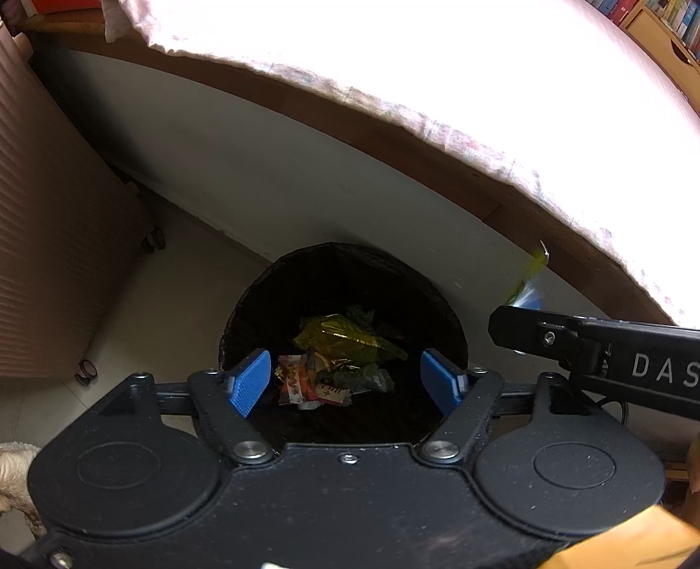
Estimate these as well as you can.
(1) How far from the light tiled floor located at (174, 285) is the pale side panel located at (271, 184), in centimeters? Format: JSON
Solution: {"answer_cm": 49.2}
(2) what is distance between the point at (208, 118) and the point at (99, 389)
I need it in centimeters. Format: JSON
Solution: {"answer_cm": 74.2}
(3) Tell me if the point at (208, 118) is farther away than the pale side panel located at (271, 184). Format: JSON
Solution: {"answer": false}
